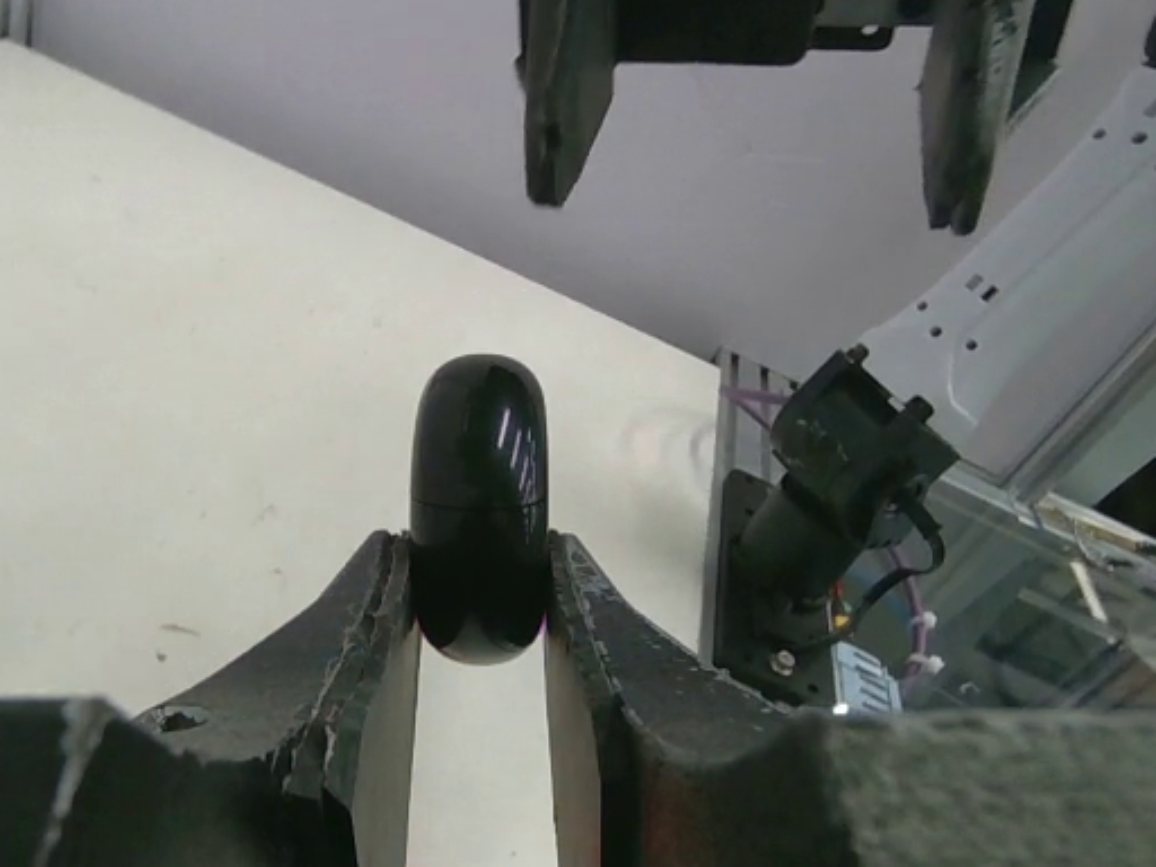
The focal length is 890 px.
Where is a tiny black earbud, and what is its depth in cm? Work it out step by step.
Position in the image: (477, 457)
Edges: (480, 355), (480, 662)
Span in pixels = 662 - 355 = 307 px
Real span ≈ 4.7 cm
Depth = focal length · real span / span in pixels = 890 · 4.7 / 307 = 13.6 cm
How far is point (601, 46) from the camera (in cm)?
16.1
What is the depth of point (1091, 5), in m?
0.61
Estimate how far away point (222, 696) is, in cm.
7.9
